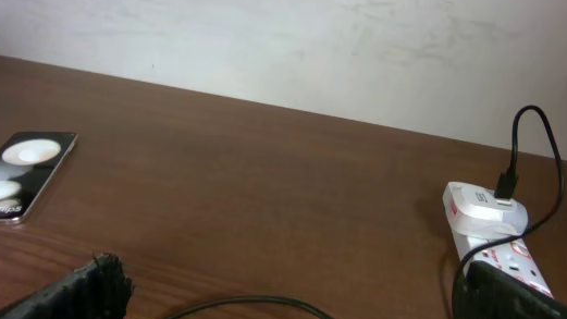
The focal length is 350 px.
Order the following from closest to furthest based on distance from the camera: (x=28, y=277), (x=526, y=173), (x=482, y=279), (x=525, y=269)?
(x=482, y=279) < (x=28, y=277) < (x=525, y=269) < (x=526, y=173)

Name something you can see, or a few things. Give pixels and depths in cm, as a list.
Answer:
- pale wall (278, 26): 56.5 cm

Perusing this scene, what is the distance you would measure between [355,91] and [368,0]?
14.6 cm

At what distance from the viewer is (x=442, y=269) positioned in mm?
337

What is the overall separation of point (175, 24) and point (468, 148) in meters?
0.534

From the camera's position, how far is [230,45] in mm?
596

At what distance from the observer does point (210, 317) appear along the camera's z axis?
0.273 meters

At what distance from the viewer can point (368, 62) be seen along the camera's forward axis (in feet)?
1.851

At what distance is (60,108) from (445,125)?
0.615 metres

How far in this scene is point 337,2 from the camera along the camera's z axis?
52.8 centimetres

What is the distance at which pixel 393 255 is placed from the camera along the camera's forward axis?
0.348 m

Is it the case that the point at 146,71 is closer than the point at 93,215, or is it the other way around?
the point at 93,215

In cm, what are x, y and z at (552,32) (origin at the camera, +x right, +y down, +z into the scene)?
(39.2, -18.6, 48.8)

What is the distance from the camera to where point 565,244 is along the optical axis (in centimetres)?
38.9

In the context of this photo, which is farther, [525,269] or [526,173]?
[526,173]

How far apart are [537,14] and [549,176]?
243mm

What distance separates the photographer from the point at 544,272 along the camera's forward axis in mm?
347

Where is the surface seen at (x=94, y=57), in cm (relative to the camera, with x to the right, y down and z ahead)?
(-35.1, -19.0, 65.9)
